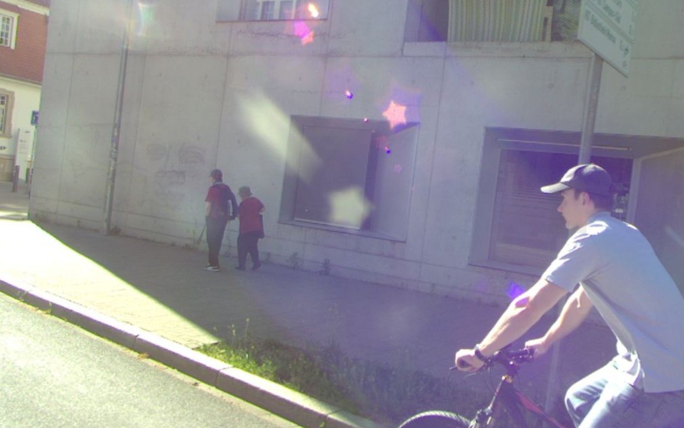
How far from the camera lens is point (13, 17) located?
31.2 m

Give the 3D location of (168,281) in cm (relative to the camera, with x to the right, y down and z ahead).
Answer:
(-239, 92, 983)

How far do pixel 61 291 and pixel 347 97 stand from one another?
18.4ft

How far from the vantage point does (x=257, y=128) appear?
516 inches

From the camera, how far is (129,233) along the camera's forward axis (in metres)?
15.0

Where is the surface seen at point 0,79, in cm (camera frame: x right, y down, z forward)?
(-1440, -553, 3086)

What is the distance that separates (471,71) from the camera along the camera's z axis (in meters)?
10.6

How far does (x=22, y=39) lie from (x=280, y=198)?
24045mm

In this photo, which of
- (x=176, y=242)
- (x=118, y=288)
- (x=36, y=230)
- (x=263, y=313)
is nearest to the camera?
(x=263, y=313)

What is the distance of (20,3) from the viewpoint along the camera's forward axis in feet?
104

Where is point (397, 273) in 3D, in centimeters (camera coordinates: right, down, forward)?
(96, 95, 1119)

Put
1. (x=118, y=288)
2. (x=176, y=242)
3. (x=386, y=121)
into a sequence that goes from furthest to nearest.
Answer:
1. (x=176, y=242)
2. (x=386, y=121)
3. (x=118, y=288)

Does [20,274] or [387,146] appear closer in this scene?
[20,274]

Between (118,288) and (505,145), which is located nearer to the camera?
(118,288)

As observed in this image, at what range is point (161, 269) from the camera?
11.0m

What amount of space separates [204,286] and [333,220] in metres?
3.27

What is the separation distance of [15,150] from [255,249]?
24.0 m

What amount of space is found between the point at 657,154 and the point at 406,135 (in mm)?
4057

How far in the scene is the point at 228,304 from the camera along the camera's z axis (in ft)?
28.0

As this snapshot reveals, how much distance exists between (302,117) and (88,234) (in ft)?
18.5

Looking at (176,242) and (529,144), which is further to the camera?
(176,242)

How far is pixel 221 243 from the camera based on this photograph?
11464mm

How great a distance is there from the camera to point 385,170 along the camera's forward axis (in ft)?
39.0
